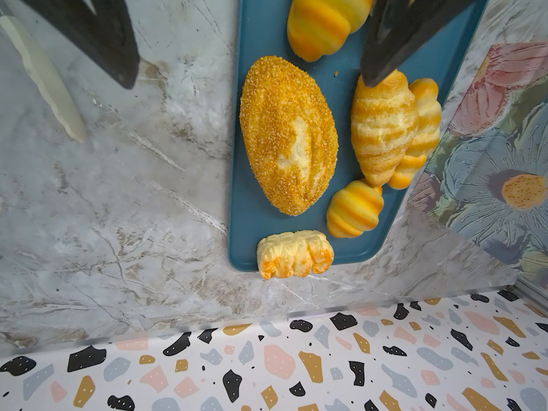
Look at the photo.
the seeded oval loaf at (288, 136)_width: 3.7 inches
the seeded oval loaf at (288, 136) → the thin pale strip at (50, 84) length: 8.3 inches
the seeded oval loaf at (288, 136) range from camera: 8.8 inches
